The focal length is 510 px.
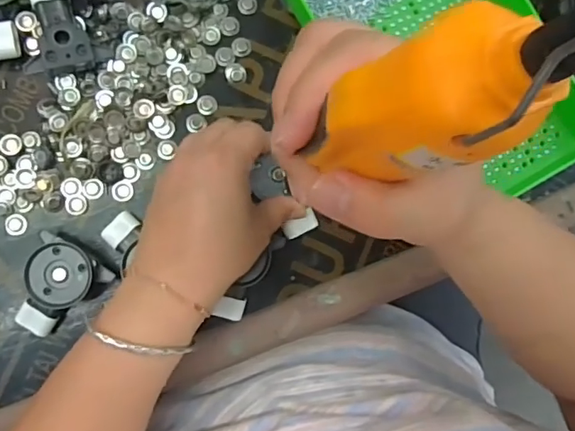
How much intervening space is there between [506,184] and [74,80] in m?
0.33

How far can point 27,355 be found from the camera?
35.0 cm

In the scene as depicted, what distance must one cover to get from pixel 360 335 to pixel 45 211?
0.25 m

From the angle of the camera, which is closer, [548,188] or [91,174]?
[91,174]

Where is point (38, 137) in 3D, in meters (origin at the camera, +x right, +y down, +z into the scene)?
(-0.178, -0.056, 0.359)

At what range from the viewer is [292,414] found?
0.32 m

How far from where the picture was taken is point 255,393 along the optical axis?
1.107 ft

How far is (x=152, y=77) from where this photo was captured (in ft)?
1.21

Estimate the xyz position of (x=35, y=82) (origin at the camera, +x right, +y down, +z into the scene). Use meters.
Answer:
(-0.183, -0.097, 0.364)

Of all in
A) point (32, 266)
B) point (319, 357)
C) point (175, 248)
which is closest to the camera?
point (175, 248)

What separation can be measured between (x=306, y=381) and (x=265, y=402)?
3.0 cm

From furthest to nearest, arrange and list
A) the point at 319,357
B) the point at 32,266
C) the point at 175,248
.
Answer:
the point at 319,357 > the point at 32,266 > the point at 175,248

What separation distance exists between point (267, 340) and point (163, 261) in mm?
120

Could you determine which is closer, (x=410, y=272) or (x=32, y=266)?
(x=32, y=266)

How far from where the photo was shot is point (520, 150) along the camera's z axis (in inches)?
15.22

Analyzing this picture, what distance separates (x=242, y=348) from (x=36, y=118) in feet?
0.73

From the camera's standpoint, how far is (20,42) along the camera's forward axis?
36.0cm

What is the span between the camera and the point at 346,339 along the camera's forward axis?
1.246 feet

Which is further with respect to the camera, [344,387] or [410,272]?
[410,272]

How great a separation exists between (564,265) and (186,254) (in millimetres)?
191

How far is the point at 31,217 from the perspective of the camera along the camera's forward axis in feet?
1.18

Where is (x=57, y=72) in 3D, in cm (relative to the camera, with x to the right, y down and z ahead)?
(-16.6, -10.3, 36.3)

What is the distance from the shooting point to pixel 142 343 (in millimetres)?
264
